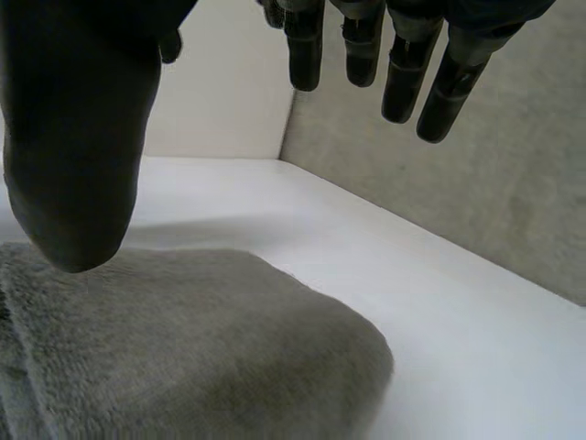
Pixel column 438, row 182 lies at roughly 718mm from the camera.
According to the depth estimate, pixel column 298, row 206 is 679mm from the camera.
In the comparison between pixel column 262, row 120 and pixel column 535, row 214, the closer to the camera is pixel column 535, row 214.
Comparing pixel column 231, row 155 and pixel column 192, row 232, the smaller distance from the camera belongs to pixel column 192, row 232.
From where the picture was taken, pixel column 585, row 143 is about 550mm away.
